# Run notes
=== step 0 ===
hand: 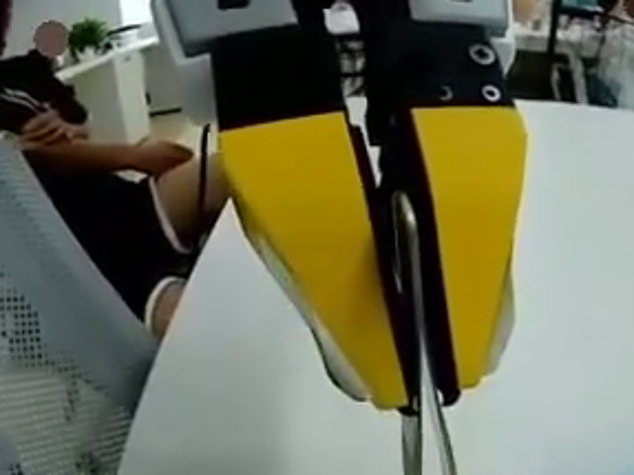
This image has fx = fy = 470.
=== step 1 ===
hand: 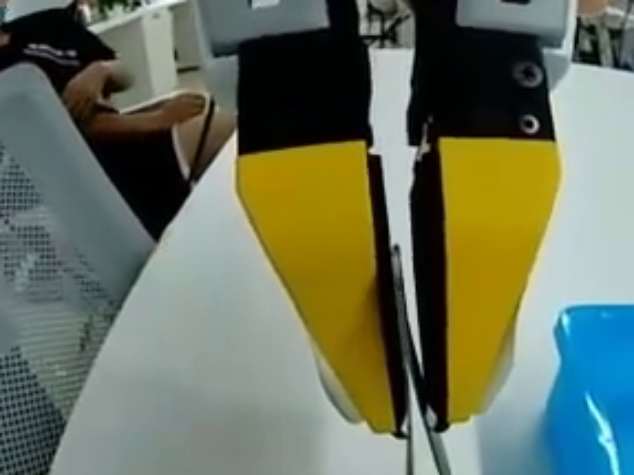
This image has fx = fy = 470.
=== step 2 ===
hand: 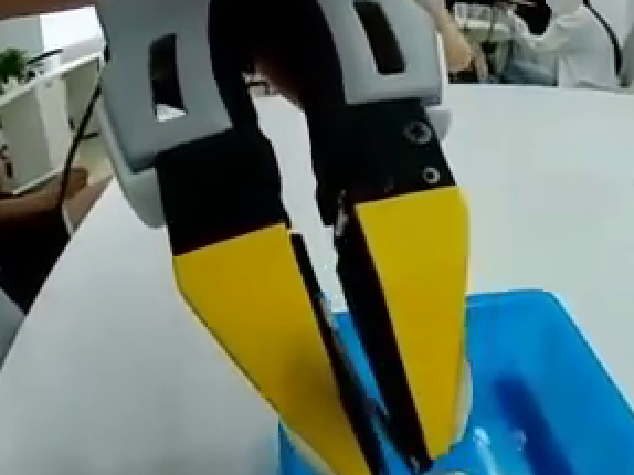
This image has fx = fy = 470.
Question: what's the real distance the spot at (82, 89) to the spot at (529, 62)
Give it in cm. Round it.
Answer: 355cm

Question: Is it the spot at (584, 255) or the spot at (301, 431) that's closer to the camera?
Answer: the spot at (301, 431)

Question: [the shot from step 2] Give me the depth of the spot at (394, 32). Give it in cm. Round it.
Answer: 10cm

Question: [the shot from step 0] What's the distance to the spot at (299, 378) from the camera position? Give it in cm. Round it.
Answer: 23cm

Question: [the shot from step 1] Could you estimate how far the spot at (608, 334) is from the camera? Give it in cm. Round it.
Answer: 14cm

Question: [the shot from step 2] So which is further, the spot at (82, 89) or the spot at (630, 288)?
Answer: the spot at (82, 89)

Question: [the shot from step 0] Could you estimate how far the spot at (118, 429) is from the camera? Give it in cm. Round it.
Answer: 25cm

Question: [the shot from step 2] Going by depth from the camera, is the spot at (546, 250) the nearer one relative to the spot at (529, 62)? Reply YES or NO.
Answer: YES

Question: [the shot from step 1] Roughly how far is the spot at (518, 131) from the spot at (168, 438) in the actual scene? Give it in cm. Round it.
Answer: 18cm

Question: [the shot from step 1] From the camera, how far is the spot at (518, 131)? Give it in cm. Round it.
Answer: 7cm

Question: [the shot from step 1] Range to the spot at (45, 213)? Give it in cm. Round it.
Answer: 26cm

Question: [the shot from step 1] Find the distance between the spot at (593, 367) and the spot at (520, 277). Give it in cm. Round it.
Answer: 12cm

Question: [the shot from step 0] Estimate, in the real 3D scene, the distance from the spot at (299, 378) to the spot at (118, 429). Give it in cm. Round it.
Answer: 12cm

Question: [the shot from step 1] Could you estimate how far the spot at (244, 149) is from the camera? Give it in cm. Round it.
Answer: 7cm

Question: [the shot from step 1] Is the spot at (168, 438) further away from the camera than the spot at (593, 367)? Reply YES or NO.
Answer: YES

